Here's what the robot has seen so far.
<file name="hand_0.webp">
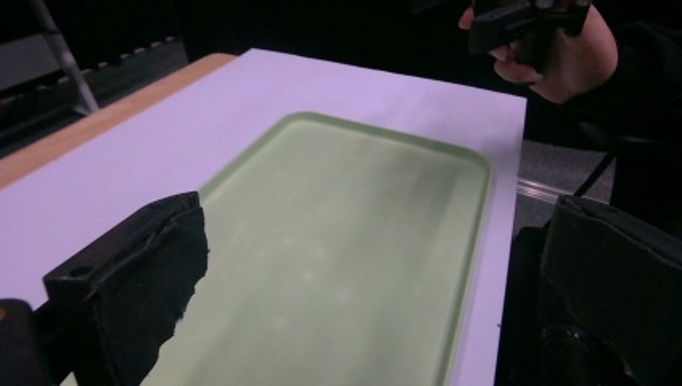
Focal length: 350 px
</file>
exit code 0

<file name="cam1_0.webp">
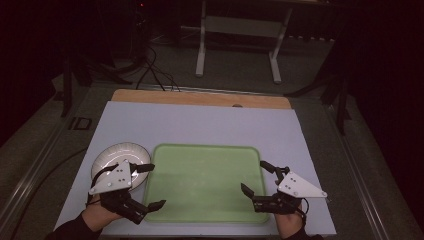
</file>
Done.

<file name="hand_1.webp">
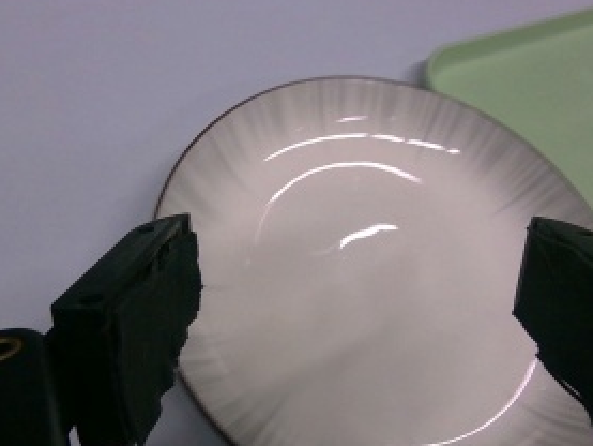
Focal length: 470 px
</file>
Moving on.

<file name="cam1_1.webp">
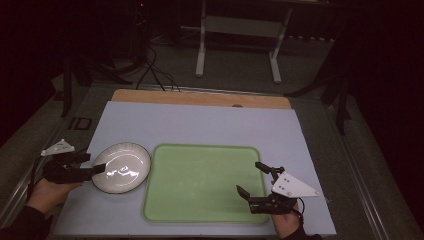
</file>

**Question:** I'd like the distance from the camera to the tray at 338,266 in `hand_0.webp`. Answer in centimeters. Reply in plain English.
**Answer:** The picture puts the tray at 338,266 in `hand_0.webp` at a depth of 29.6 cm.

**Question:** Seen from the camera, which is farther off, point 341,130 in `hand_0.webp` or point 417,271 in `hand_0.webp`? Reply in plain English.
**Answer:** Of point 341,130 in `hand_0.webp` and point 417,271 in `hand_0.webp`, the one sitting further away is point 341,130 in `hand_0.webp`.

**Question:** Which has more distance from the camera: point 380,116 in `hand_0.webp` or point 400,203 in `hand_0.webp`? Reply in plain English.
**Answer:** Of point 400,203 in `hand_0.webp` and point 380,116 in `hand_0.webp`, the camera is farther from point 380,116 in `hand_0.webp`.

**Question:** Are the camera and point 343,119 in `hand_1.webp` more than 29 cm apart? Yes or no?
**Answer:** No.

